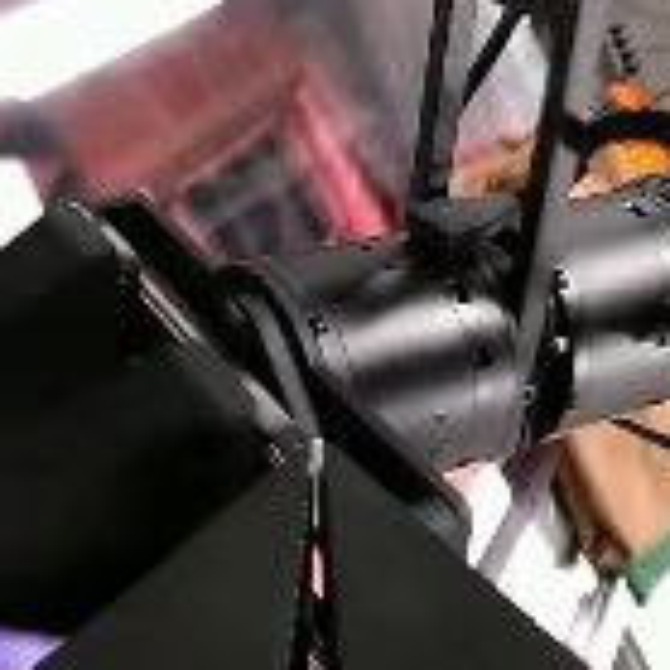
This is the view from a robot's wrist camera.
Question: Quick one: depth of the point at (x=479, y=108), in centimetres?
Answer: 92.5 cm.

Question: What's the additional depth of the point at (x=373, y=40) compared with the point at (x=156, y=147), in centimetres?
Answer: 21.6 cm.

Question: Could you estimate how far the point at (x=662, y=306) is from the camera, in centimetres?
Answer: 29.7 cm.

